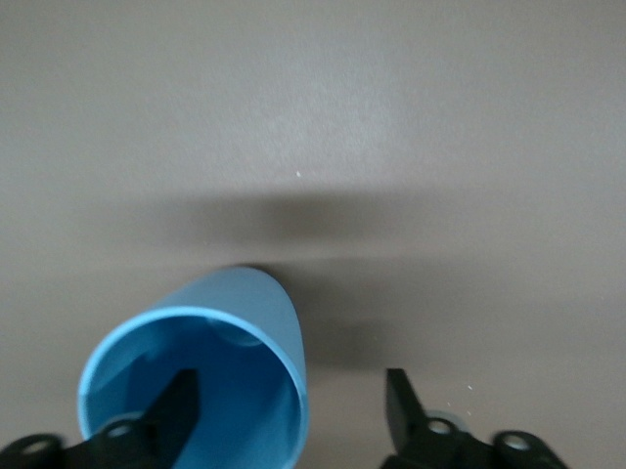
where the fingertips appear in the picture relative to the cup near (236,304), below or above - below
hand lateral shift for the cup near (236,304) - 2 cm to the left
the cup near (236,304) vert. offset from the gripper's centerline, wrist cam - 4 cm up
